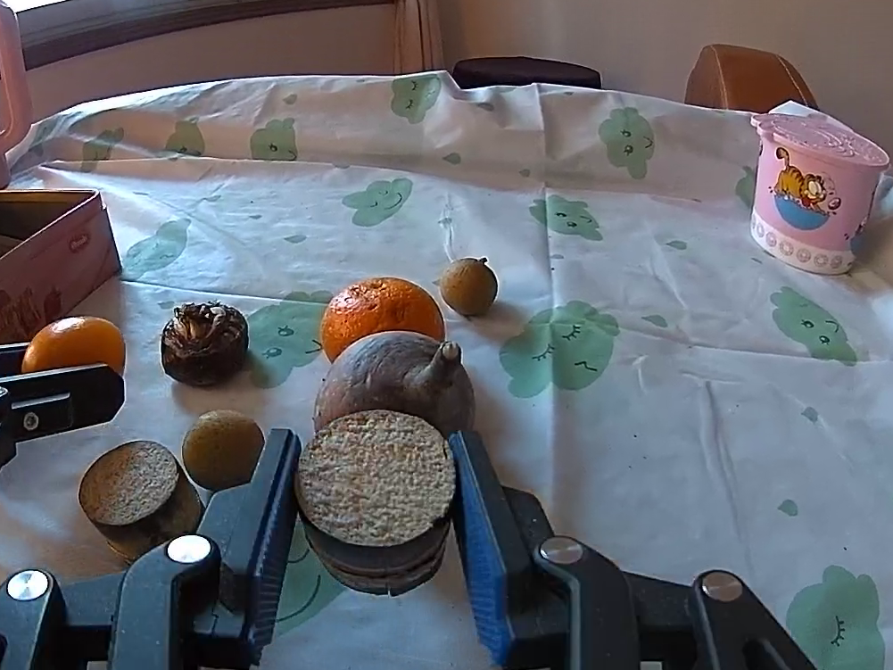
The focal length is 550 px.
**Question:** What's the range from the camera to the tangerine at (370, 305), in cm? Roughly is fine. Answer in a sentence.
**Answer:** Looking through the camera, the tangerine at (370, 305) is about 20 centimeters away.

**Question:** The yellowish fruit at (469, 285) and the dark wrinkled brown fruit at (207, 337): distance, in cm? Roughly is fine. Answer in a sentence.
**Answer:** The estimated distance from the dark wrinkled brown fruit at (207, 337) to the yellowish fruit at (469, 285) is 11 centimeters.

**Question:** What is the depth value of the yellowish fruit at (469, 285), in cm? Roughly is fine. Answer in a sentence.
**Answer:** Looking through the camera, the yellowish fruit at (469, 285) is about 24 centimeters away.

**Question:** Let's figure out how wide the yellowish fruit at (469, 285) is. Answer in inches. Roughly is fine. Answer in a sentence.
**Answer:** The yellowish fruit at (469, 285) is roughly 1 inch across.

